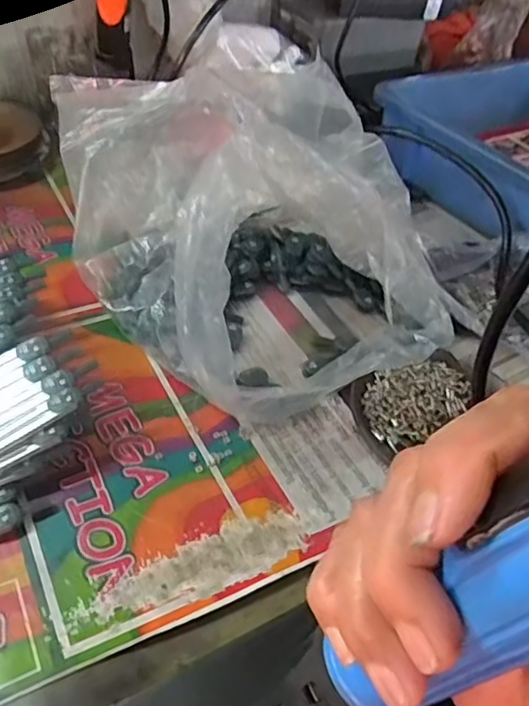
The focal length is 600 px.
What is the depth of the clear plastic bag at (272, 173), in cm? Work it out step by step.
Edges: (219, 27), (338, 389)
Physical size ≈ 28.2 cm
Size in the image = √((338 − 219)² + (389 − 27)²) = 381 px
Depth = focal length × physical size ÷ size in the image = 600 × 28.2 ÷ 381 = 44.4 cm
